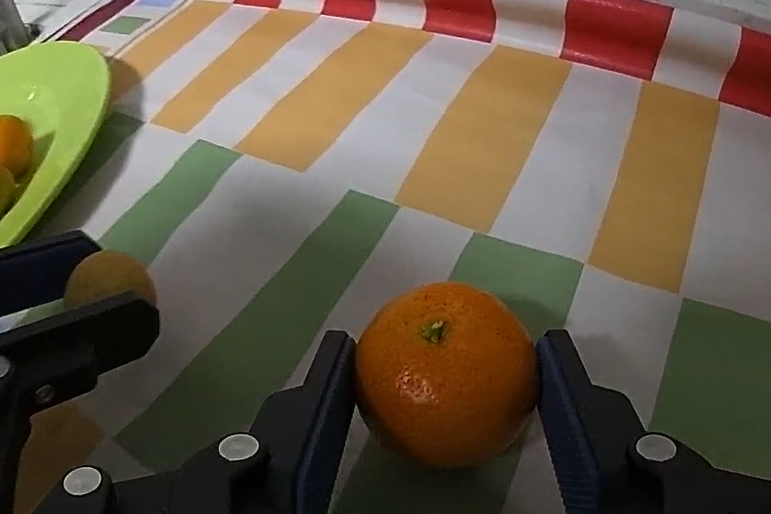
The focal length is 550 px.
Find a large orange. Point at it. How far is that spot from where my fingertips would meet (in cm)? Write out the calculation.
Where the fingertips would meet: pixel (450, 348), depth ≈ 12.9 cm
Large orange: pixel (446, 385), depth ≈ 10.1 cm
Forward = object depth - fingertip depth = 10.1 - 12.9 = -2.8 cm
Right of the fingertips ≈ -0.1 cm
Down from the fingertips ≈ 0.0 cm
Total distance = √(forward² + right² + down²) = √((-2.8)² + (-0.1)² + 0.0²) = 2.8 cm
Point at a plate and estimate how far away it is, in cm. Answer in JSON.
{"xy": [71, 84], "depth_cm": 23.3}
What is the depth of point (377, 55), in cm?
25.0
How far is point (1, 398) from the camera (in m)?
0.07
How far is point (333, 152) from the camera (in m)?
0.20
